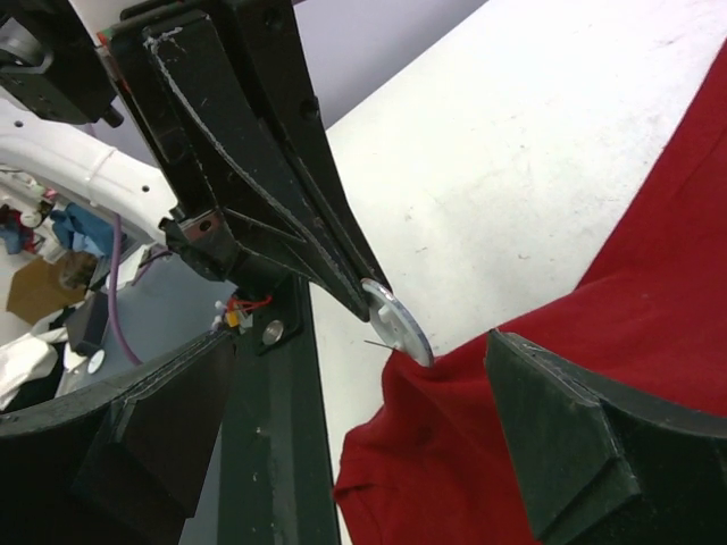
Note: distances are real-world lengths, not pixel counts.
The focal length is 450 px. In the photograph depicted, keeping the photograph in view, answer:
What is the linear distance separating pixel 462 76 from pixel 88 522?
0.574 metres

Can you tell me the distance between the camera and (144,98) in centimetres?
15.6

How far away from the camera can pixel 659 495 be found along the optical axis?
62 mm

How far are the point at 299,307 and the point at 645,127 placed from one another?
36.1cm

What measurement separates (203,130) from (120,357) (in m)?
0.654

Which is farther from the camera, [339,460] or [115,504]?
[339,460]

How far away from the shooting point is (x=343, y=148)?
63.0 centimetres

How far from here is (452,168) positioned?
0.466 m

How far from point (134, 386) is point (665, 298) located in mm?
296

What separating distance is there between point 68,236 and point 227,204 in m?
0.966

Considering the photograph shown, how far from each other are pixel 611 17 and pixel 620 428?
50.4 cm

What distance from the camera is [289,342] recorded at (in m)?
0.481

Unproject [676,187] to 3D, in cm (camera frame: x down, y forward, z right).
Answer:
(-5.8, 30.8, 22.0)

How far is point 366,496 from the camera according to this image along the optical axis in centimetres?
32.7

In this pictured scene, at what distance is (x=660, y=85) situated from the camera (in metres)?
0.362

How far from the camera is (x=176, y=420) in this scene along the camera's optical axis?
10.0 cm

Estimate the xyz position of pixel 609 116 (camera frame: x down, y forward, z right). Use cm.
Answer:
(-13.2, 37.8, 21.2)

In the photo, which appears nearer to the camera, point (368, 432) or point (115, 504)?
point (115, 504)

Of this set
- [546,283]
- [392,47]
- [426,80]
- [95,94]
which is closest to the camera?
[95,94]

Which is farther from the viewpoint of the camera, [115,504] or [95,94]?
[95,94]

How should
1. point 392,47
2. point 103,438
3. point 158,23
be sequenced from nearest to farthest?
point 103,438 → point 158,23 → point 392,47

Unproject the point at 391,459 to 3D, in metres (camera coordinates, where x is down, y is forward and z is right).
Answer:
(0.138, 0.327, 0.022)

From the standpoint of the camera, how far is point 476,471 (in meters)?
0.286
